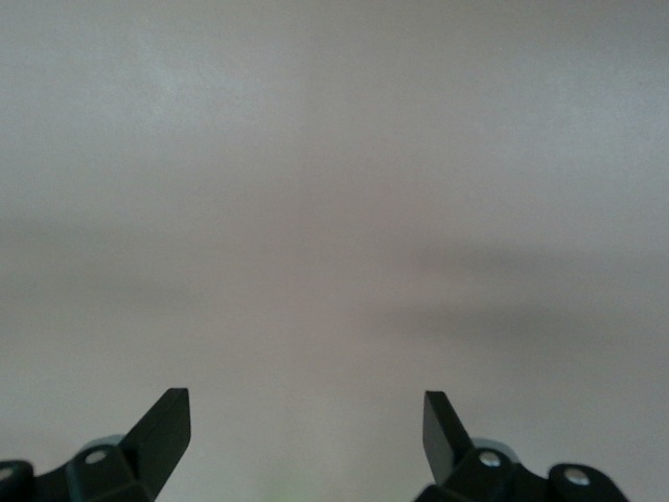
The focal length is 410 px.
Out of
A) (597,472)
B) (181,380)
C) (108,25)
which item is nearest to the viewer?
(597,472)

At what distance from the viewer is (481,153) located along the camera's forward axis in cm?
48.4

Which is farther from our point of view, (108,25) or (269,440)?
(269,440)

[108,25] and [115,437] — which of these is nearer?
[108,25]

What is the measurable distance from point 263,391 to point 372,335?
0.175 m

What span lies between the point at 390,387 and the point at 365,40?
1.455ft

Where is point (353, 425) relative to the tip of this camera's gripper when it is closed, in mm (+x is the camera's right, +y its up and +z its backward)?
(35, -187, -413)

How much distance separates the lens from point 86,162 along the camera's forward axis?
49.8cm

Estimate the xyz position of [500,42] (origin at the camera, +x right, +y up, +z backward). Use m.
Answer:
(0.185, 0.238, -0.455)

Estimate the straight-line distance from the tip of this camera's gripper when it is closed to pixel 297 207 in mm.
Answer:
362

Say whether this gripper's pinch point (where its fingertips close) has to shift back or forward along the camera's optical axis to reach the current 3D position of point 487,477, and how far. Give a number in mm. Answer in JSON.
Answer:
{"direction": "back", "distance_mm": 66}

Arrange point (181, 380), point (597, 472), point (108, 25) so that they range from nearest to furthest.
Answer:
1. point (597, 472)
2. point (108, 25)
3. point (181, 380)

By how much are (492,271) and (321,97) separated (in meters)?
0.303

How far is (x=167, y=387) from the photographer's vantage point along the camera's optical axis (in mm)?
571

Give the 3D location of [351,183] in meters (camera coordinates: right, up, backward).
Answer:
(0.018, 0.085, -0.497)

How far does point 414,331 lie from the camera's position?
541 millimetres

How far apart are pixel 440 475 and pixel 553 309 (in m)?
0.474

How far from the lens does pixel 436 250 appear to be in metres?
0.514

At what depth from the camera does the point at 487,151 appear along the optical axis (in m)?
0.484

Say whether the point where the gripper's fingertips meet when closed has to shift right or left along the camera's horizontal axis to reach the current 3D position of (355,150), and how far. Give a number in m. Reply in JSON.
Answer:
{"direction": "right", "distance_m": 0.033}

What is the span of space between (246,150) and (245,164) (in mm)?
18

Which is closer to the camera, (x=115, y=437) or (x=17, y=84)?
(x=17, y=84)

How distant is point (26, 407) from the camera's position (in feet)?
1.917

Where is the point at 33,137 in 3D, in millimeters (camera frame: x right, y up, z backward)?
(-373, 142, -493)

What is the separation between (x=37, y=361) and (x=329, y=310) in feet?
1.386

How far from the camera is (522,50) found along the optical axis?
0.456 metres

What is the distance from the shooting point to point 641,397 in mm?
555
